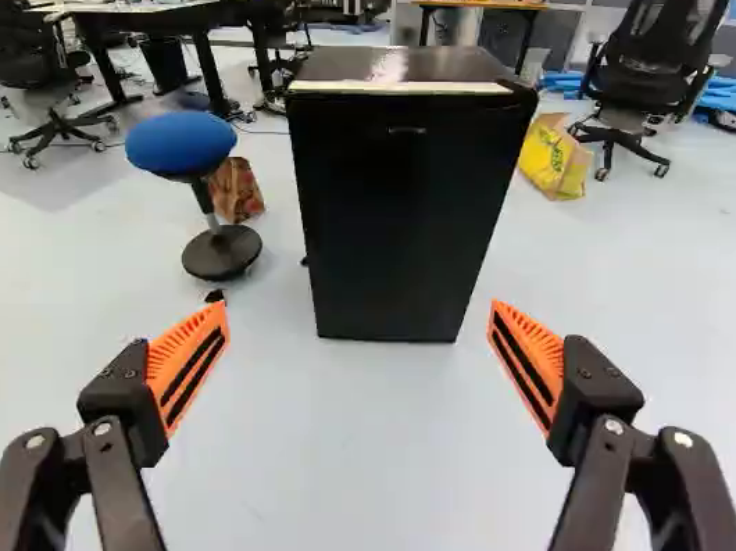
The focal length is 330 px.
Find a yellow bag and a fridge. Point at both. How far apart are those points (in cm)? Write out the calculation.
Yellow bag: pixel (553, 157), depth ≈ 167.8 cm
Fridge: pixel (404, 224), depth ≈ 76.6 cm
Offset across the image ≈ 96.6 cm
Depth offset = 167.8 - 76.6 = 91.2 cm
Distance = √(offset across the image² + depth offset²) = √(96.6² + 91.2²) = 132.8 cm
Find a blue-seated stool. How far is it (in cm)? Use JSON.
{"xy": [179, 143], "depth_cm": 91.5}
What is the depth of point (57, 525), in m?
0.096
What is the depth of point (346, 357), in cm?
104.2
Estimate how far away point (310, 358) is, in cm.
104.0
